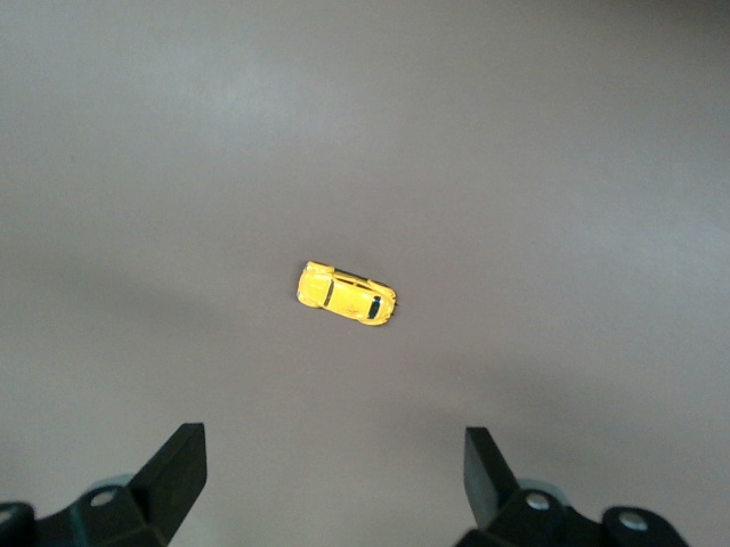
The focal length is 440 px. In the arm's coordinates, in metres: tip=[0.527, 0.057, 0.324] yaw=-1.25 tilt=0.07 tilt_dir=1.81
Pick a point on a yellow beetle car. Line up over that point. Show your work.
Yellow beetle car: at (361, 299)
Where the gripper would land: (375, 299)
Error right in the image ≈ -0.015 m
Error up in the image ≈ 0.001 m
Image right, in the arm's axes = (cos(yaw), sin(yaw)) = (cos(-1.25), sin(-1.25)) = (0.315, -0.949)
Image up, in the arm's axes = (-sin(yaw), cos(yaw)) = (0.949, 0.315)
Move = error right * image right + error up * image up = -0.015 * (0.315, -0.949) + 0.001 * (0.949, 0.315) = (-0.004, 0.015) m
Target = tip + move = (0.527, 0.057) + (-0.004, 0.015) = (0.523, 0.072) m
Length of the move = sqrt((-0.004)^2 + 0.015^2) = 0.016 m
Already lined up (within 0.02 m)? 0.016 < 0.02, so yes
